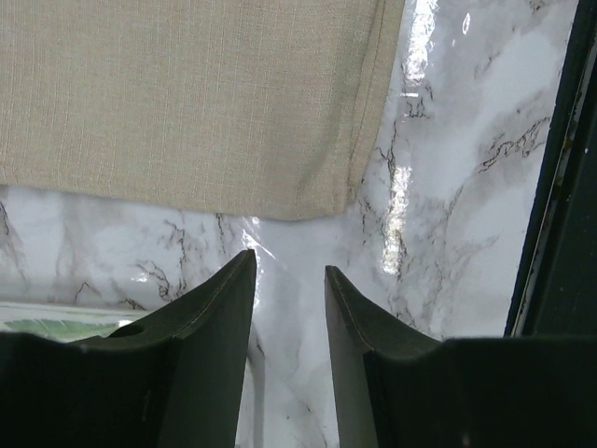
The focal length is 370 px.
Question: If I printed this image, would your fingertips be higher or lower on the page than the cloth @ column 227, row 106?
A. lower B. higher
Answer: A.

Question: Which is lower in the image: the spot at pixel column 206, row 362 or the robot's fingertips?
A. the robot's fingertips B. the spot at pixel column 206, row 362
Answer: B.

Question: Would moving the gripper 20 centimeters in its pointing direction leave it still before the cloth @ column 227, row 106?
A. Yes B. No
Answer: B.

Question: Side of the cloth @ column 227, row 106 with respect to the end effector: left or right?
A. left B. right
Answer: A.

